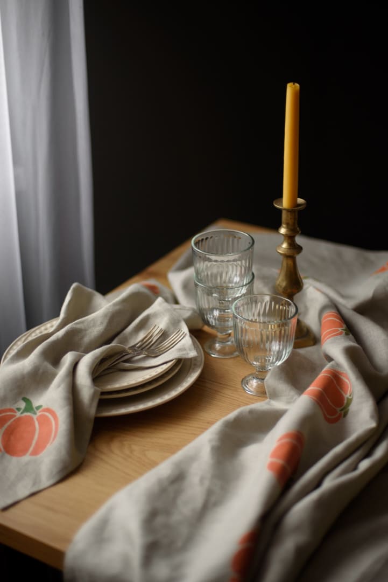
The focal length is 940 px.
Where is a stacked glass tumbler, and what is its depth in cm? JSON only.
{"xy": [221, 282], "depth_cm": 117.7}
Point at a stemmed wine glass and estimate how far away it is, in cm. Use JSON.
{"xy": [263, 334], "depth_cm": 104.2}
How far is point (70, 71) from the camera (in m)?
1.454
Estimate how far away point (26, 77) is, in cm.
137.7
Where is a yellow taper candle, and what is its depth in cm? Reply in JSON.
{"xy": [291, 146], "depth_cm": 107.2}
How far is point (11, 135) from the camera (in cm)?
139.2
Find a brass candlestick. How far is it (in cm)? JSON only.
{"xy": [291, 268], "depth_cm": 113.9}
